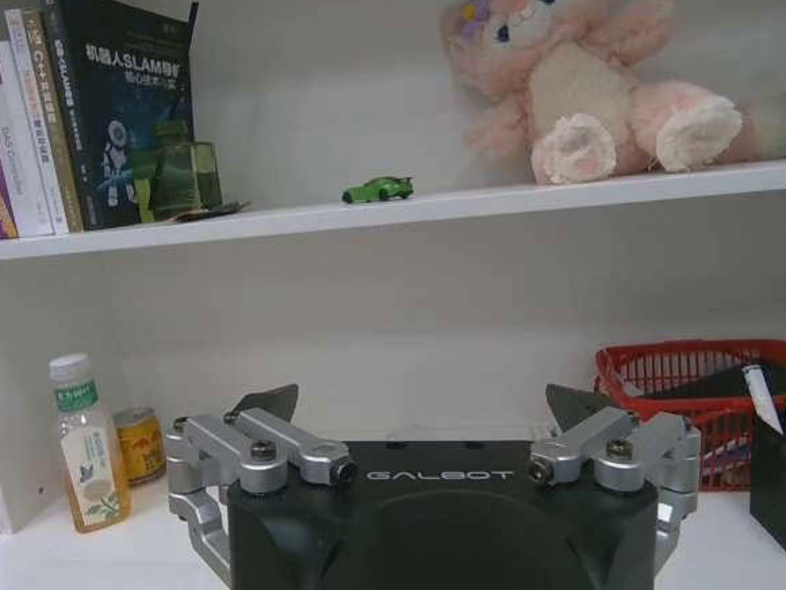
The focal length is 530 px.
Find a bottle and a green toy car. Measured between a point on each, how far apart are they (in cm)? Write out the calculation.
Bottle: at (85, 443), depth ≈ 59.7 cm
Green toy car: at (376, 191), depth ≈ 54.3 cm
Difference in the image plane ≈ 43.1 cm
Depth difference = 59.7 − 54.3 = 5.4 cm
Straight-line distance = √(difference in the image plane² + depth difference²) = √(43.1² + 5.4²) = 43.4 cm
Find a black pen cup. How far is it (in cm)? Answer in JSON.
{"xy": [785, 468], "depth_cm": 47.0}
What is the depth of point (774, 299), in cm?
67.4
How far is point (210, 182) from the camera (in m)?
0.639
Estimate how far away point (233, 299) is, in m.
0.784
